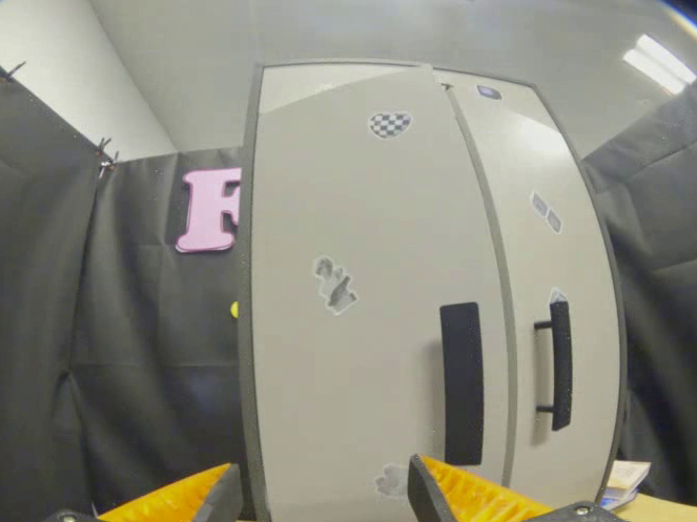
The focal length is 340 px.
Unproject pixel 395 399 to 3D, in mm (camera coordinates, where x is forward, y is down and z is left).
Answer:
(113, 57, -18)

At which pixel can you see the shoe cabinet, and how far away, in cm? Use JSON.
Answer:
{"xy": [315, 103], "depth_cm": 15.1}

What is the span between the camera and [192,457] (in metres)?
0.24

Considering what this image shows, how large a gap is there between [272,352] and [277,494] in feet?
0.23

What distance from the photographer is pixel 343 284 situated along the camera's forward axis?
0.12 m

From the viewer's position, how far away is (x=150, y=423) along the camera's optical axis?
0.770ft

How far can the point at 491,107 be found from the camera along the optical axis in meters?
0.16

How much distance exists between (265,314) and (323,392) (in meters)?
0.04

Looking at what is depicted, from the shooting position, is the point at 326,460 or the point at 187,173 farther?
the point at 187,173

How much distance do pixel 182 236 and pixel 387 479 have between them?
0.987ft

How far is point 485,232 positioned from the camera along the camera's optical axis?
0.13 m

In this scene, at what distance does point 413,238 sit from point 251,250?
0.06 meters

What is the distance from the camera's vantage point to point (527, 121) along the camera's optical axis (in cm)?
15.8

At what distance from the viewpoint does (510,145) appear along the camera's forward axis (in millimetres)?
147

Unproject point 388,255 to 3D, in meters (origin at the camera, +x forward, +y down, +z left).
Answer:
(0.126, -0.002, -0.015)

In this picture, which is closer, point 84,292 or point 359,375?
point 359,375

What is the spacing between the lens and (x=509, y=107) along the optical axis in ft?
0.53
